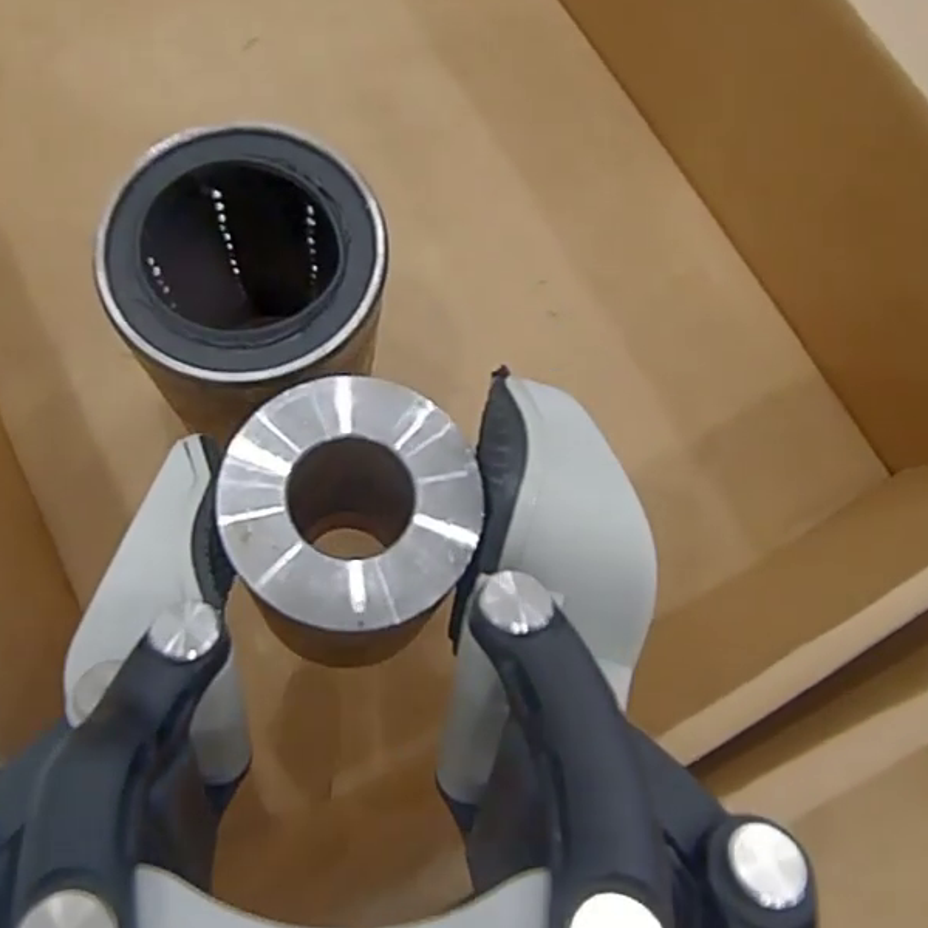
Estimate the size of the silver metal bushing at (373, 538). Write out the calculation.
Physical size ≈ 3.9 cm
Edge pixels: (275, 397), (427, 616)
Size in pixels = √((427 − 275)² + (616 − 397)²) = 267 px
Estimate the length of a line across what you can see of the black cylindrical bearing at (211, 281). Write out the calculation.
Physical size ≈ 4.9 cm
Edge pixels: (116, 328), (375, 202)
Size in pixels = √((375 − 116)² + (328 − 202)²) = 288 px
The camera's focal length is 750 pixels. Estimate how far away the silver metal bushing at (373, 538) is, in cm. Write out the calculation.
Distance = focal length × physical size / size in pixels = 750 × 3.9 / 267 = 11.0 cm
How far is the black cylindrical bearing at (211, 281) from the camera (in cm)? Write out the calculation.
Distance = focal length × physical size / size in pixels = 750 × 4.9 / 288 = 12.8 cm
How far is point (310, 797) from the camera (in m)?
0.168
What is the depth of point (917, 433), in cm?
17.7
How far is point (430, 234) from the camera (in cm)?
20.4
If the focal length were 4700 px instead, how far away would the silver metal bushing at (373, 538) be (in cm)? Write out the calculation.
Distance = focal length × physical size / size in pixels = 4700 × 3.9 / 267 = 68.7 cm
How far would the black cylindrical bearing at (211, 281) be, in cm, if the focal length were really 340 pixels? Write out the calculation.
Distance = focal length × physical size / size in pixels = 340 × 4.9 / 288 = 5.8 cm
